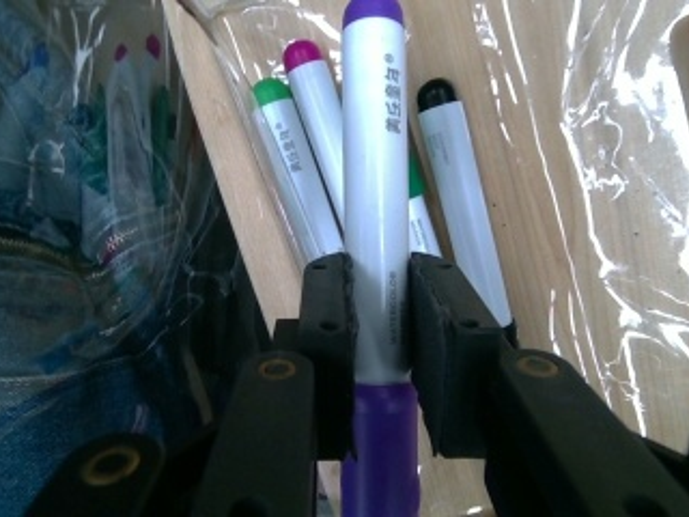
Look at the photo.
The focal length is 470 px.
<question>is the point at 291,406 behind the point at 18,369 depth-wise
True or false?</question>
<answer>False.</answer>
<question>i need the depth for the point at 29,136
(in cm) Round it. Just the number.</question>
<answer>21</answer>
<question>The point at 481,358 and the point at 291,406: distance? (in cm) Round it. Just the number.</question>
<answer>3</answer>
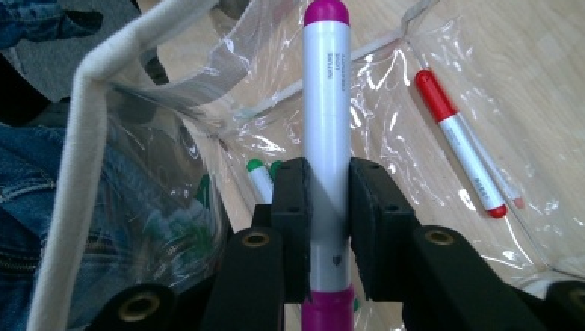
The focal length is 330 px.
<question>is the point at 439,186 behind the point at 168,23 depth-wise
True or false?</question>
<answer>True.</answer>
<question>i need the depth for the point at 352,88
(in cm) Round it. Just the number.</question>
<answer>29</answer>
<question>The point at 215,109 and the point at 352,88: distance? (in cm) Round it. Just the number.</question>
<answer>13</answer>
